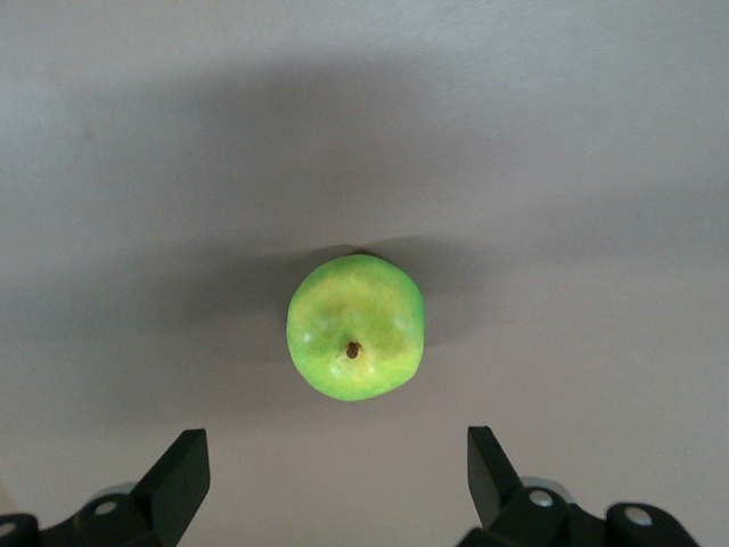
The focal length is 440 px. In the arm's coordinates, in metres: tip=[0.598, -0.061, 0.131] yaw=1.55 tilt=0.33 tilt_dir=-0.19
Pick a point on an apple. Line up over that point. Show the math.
Apple: pixel (355, 324)
Going straight down, the gripper lands at: (352, 332)
Gap right in the image ≈ 0.001 m
Gap up in the image ≈ 0.004 m
Image right, in the arm's axes = (cos(yaw), sin(yaw)) = (cos(1.55), sin(1.55)) = (0.021, 1.000)
Image up, in the arm's axes = (-sin(yaw), cos(yaw)) = (-1.000, 0.021)
Move = gap right × image right + gap up × image up = 0.001 × (0.021, 1.000) + 0.004 × (-1.000, 0.021) = (-0.004, 0.001) m
New position = tip + move = (0.598, -0.061) + (-0.004, 0.001) = (0.594, -0.060) m
Length of the move = √((-0.004)² + 0.001²) = 0.004 m
Lined up before moving (within 0.02 m)? 0.004 < 0.02, so yes
